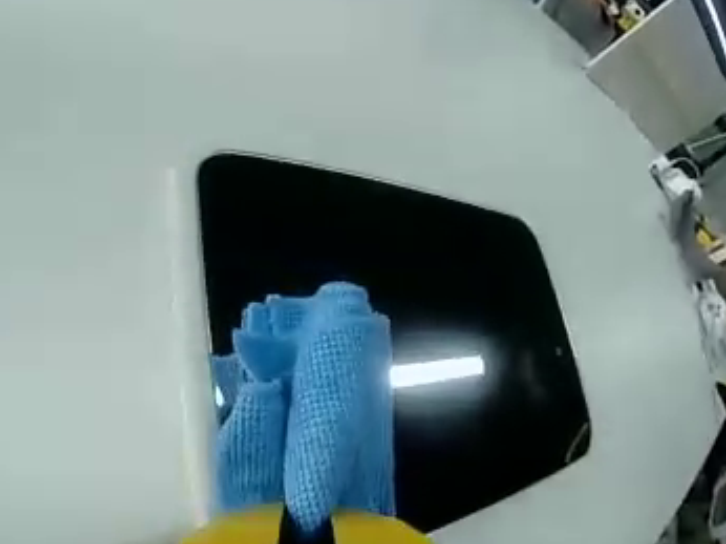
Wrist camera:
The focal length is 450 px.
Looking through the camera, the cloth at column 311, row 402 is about 12cm away.
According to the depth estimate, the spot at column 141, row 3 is 19cm from the camera.
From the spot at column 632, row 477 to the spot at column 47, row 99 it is 44cm.
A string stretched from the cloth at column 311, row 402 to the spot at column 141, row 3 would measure 23cm.
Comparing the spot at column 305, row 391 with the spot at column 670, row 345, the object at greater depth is the spot at column 670, row 345.
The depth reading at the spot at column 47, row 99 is 14cm.
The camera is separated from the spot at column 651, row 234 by 61cm.
